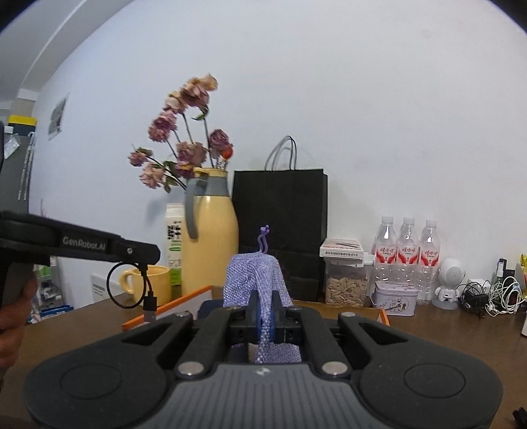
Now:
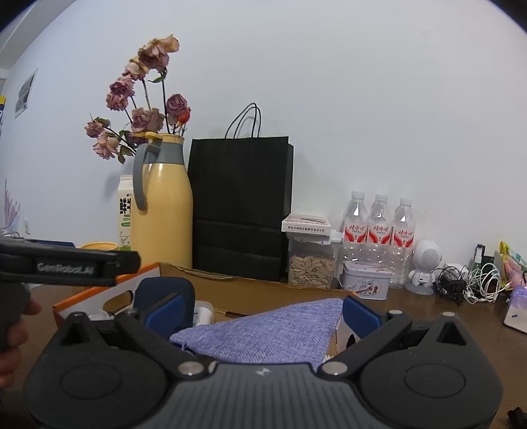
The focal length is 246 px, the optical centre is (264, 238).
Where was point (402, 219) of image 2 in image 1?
[428, 240]
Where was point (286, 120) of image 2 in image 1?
[319, 151]
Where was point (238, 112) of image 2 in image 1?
[275, 143]
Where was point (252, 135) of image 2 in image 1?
[290, 167]
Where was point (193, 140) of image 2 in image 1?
[235, 172]
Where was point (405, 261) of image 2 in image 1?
[431, 279]
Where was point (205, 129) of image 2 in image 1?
[245, 159]
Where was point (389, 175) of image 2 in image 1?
[416, 199]
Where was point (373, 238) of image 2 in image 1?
[402, 259]
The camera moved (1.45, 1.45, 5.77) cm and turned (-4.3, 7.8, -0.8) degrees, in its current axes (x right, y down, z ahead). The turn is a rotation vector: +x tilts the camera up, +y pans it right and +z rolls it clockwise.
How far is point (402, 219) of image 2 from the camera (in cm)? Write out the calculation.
Same point in image 1: (428, 240)
Lens distortion: too large to triangulate
Depth ≈ 52.6 cm
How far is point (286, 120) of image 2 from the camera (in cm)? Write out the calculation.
Same point in image 1: (319, 151)
Lens distortion: too large to triangulate
Depth ≈ 58.9 cm
